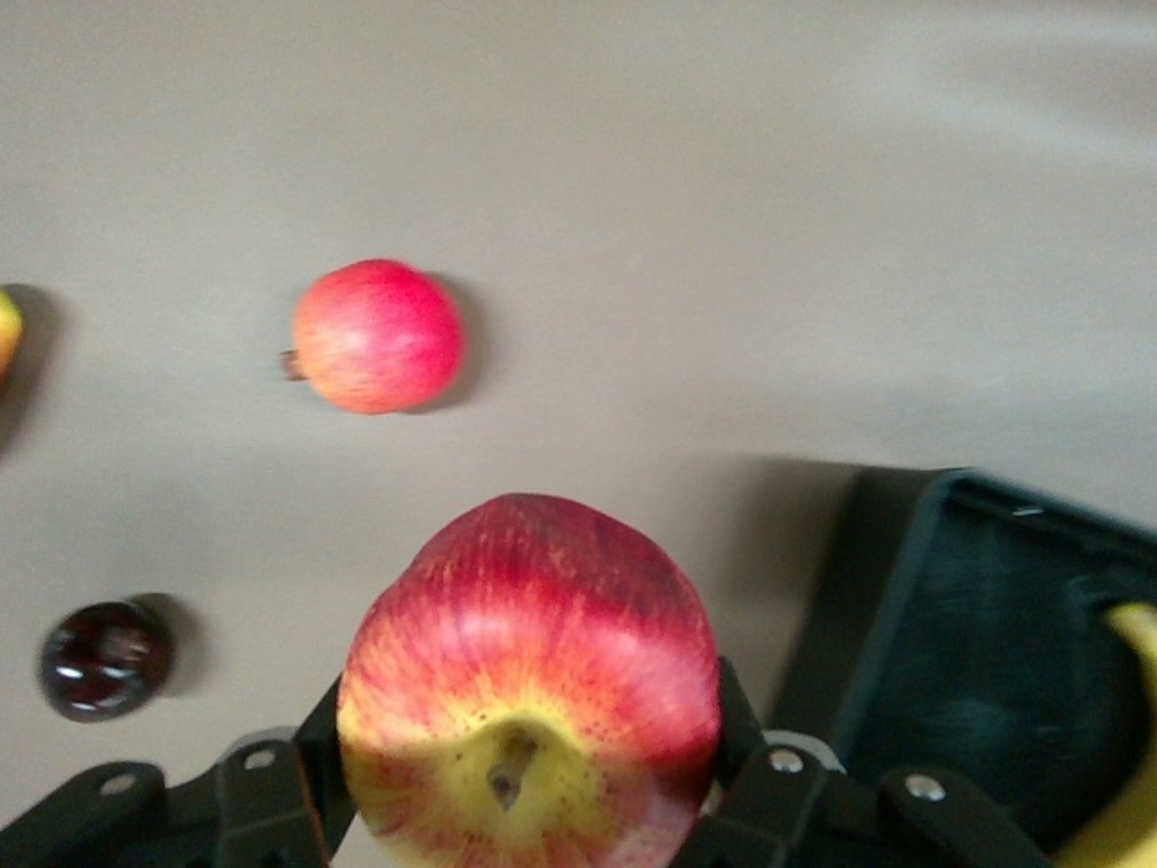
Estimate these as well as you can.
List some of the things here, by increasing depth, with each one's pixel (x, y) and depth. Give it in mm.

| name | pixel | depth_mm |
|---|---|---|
| dark red cherry | [103, 660] | 348 |
| yellow banana | [11, 324] | 358 |
| black plastic tray | [955, 621] | 385 |

